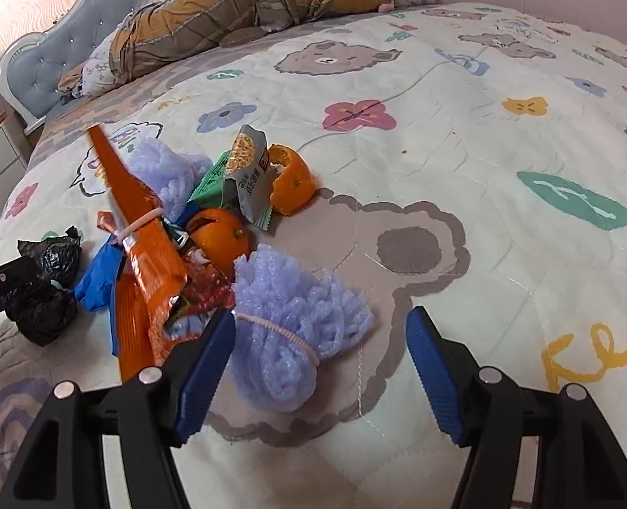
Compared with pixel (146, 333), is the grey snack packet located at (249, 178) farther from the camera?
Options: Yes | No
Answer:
Yes
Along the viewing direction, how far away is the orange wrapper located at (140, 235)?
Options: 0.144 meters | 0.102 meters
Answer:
0.144 meters
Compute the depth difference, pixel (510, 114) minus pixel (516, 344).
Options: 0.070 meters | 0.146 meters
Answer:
0.146 meters
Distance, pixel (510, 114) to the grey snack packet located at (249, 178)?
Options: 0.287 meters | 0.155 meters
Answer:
0.287 meters
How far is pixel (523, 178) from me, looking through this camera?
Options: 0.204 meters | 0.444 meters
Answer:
0.204 meters
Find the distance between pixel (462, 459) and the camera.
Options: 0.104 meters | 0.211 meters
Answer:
0.104 meters
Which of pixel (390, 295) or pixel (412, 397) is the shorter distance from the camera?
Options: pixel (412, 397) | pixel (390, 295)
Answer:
pixel (412, 397)
